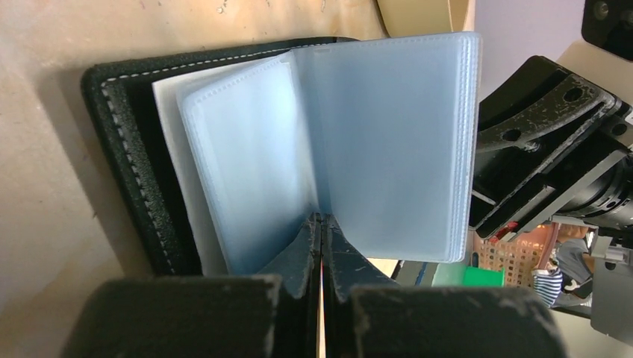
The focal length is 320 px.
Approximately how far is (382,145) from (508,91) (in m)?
0.111

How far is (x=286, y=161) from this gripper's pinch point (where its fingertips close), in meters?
0.040

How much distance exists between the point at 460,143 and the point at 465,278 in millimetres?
722

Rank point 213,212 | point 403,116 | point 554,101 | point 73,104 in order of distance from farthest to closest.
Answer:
point 554,101
point 403,116
point 213,212
point 73,104

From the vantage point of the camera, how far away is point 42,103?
0.213 feet

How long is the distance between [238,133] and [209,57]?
0.023 meters

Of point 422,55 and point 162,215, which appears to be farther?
point 422,55

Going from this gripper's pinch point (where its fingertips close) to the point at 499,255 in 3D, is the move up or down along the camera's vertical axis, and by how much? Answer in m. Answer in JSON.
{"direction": "down", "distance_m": 0.180}

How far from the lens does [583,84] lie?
6.25 inches

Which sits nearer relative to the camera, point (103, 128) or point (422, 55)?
point (103, 128)

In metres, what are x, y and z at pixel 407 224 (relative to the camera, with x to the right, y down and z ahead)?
(0.036, 0.019, 0.137)

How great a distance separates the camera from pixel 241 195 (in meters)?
0.101

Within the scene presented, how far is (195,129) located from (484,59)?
0.719 meters

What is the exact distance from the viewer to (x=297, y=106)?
0.417 ft

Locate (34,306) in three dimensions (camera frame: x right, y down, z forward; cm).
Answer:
(-6.0, 2.7, 6.7)

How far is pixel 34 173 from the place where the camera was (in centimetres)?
6.5

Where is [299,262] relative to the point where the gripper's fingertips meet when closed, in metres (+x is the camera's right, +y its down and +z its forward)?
(-0.006, 0.004, -0.061)

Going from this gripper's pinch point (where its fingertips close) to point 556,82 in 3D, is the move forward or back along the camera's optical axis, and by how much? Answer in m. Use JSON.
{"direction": "forward", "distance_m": 0.026}

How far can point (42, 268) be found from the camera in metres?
0.068

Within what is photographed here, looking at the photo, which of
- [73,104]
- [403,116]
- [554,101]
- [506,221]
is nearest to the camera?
[73,104]

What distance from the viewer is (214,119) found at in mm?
89

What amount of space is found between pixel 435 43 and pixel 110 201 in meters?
0.108

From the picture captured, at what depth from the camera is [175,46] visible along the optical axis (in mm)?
89

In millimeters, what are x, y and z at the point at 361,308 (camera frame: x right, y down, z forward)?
(4, 13, 33)

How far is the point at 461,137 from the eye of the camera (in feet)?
0.389

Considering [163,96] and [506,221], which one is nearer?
[163,96]

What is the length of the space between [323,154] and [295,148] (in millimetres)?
14
